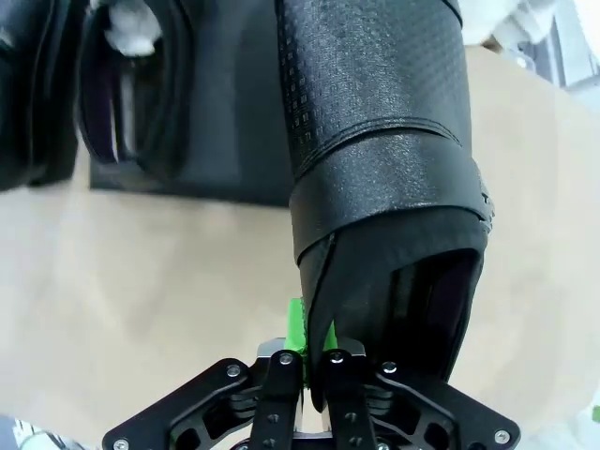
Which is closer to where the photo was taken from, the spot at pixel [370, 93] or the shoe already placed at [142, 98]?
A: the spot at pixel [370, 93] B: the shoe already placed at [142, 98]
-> A
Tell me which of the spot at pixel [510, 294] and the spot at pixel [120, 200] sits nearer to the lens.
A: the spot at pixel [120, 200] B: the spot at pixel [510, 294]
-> A
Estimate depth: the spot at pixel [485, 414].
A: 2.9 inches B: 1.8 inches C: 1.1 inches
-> A
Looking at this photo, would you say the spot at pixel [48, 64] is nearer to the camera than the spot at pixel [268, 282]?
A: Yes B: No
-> A
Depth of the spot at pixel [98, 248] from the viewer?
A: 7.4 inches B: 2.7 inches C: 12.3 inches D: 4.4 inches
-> C
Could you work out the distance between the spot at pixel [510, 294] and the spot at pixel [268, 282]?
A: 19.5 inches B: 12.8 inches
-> B
